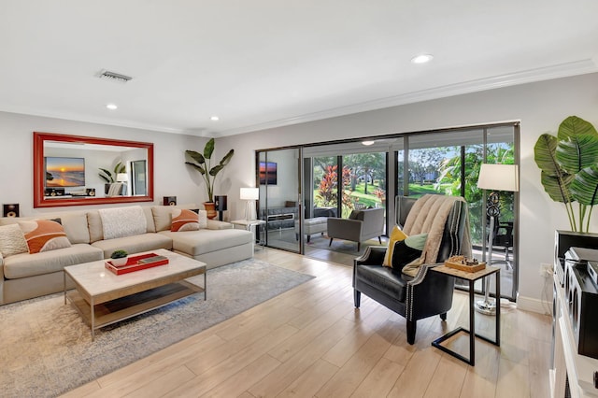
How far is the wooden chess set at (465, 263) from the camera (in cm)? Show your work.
Opposite edges: (447, 259), (484, 269)
Real span: about 30.4 cm
Span in the image = sqrt((484 - 447)^2 + (269 - 259)^2) = 38 px
Focal length: about 290 px
Distance from the camera = focal length * real span / span in the image = 290 * 30.4 / 38 = 232.0 cm
